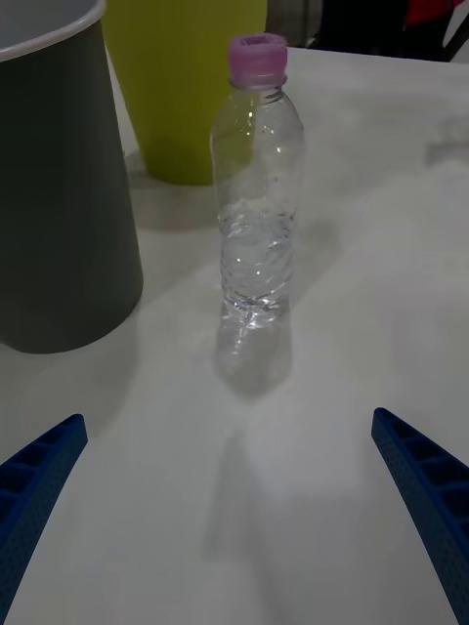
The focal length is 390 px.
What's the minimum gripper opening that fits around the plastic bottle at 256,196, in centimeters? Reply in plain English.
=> In reality, the plastic bottle at 256,196 is 6.0 centimeters wide.
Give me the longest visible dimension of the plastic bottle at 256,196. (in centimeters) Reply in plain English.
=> Lengthwise, the plastic bottle at 256,196 comes in at around 21.8 centimeters.
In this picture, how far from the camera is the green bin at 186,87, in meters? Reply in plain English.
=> In camera coordinates, the green bin at 186,87 has a depth of 0.410 meters.
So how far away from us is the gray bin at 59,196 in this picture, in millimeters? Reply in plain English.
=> The gray bin at 59,196 has a depth from the camera of 232 millimeters.
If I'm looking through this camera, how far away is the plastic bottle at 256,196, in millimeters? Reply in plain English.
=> The camera sees the plastic bottle at 256,196 at a depth of 259 millimeters.
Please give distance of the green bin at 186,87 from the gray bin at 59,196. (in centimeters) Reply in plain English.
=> Measured in 3D, the distance from the green bin at 186,87 to the gray bin at 59,196 is 25.4 centimeters.
